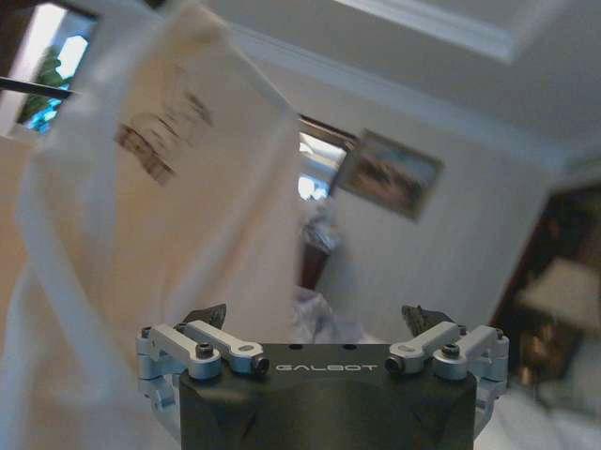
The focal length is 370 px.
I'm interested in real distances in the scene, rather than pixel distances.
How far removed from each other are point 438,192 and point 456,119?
72.0cm

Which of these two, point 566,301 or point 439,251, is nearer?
point 566,301

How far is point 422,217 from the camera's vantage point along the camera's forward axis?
347.6 cm

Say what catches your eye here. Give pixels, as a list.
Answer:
- garment (141,235)

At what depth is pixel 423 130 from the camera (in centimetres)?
350.4

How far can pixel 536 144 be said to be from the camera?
3.360 meters

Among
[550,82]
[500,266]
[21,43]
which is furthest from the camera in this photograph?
[21,43]

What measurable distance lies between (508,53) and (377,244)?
1.824 meters

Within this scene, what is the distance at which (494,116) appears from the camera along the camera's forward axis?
10.800 ft

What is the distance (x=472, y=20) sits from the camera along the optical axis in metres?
2.438

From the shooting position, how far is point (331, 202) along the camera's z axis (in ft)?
10.675

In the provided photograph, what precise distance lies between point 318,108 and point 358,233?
1303 mm

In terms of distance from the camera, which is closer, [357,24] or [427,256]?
[357,24]

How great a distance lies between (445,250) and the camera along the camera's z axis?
11.275ft

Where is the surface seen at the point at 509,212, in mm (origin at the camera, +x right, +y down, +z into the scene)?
(1972, -142, 3376)

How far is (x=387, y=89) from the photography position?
3561mm

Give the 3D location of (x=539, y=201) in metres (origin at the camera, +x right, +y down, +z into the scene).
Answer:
(2.233, -0.245, 3.345)

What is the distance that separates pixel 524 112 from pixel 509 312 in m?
1.713
